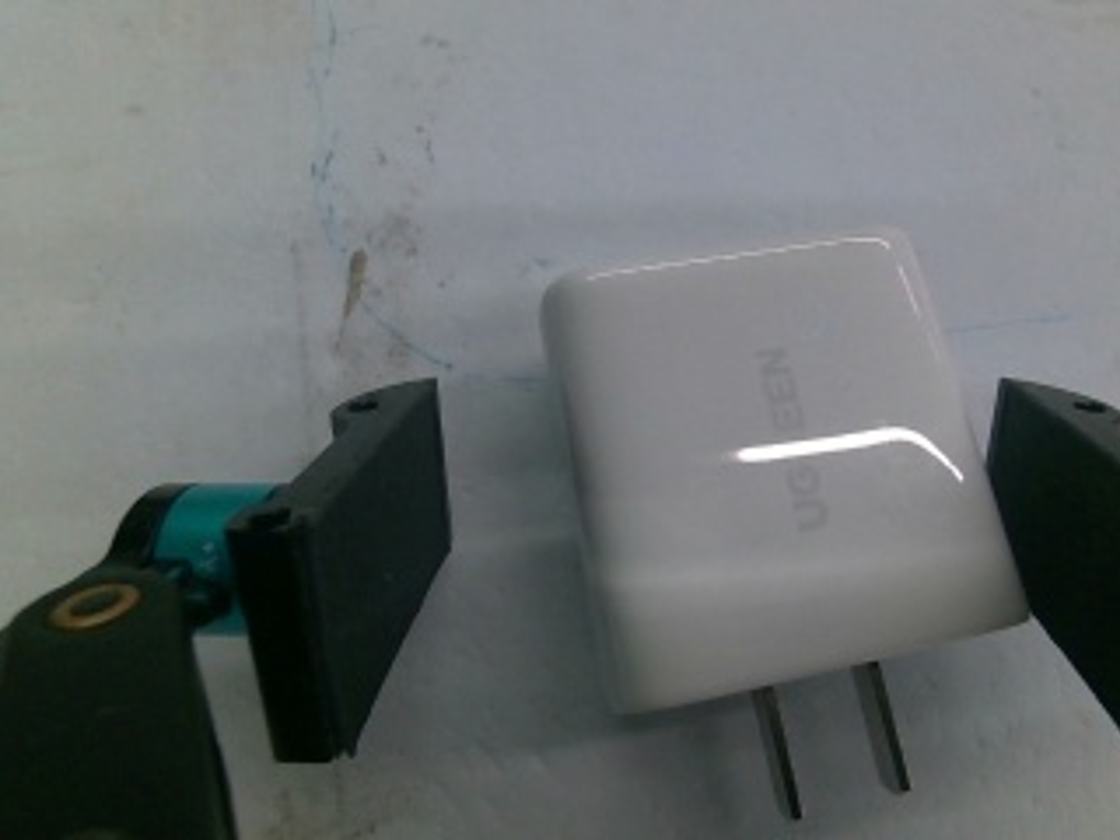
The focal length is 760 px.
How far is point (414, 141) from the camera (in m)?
0.120
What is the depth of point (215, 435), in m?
0.105
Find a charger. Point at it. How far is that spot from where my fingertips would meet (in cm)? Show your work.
Where the fingertips would meet: pixel (712, 470), depth ≈ 11.4 cm
Charger: pixel (792, 544), depth ≈ 8.1 cm
Ahead = object depth - fingertip depth = 8.1 - 11.4 = -3.3 cm
Right of the fingertips ≈ 0.6 cm
Down from the fingertips ≈ 0.6 cm
Straight-line distance = √(ahead² + right² + down²) = √((-3.3)² + 0.6² + 0.6²) = 3.4 cm
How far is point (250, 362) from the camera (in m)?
0.108
